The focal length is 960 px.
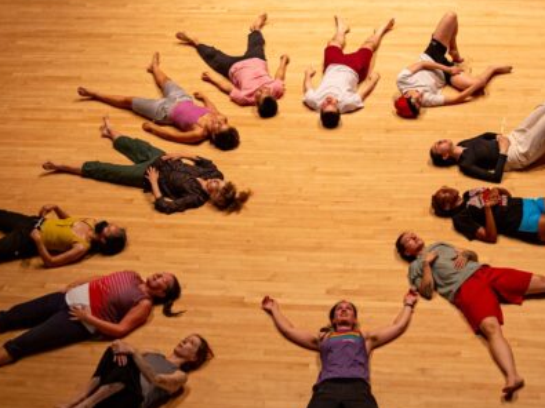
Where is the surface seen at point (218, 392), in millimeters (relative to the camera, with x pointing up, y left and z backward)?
(-925, 264, -4782)

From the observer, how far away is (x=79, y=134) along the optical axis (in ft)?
21.2

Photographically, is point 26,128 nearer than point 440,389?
No

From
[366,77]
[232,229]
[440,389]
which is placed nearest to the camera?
[440,389]

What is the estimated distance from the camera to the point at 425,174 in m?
5.95

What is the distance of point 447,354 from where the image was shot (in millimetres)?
4866

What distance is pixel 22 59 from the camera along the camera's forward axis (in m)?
7.20

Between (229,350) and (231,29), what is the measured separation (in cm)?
317

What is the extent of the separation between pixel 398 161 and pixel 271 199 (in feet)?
2.81

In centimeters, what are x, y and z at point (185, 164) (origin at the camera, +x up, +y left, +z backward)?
(24, 53, -593)

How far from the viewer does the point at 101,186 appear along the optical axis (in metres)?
6.03

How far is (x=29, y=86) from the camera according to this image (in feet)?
22.7

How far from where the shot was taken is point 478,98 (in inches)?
257

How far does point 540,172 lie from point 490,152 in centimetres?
35

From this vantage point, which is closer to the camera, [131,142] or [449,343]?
[449,343]

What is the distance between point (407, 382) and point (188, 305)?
125 centimetres

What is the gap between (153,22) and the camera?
7498mm

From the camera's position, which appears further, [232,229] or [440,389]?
[232,229]

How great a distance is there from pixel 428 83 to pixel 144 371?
9.91 ft

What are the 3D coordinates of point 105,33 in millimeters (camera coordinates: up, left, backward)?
(1317, 1291, -7418)

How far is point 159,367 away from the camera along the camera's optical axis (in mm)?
4689

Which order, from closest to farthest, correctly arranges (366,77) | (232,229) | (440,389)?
(440,389)
(232,229)
(366,77)

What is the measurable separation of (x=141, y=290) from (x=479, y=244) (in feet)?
6.22
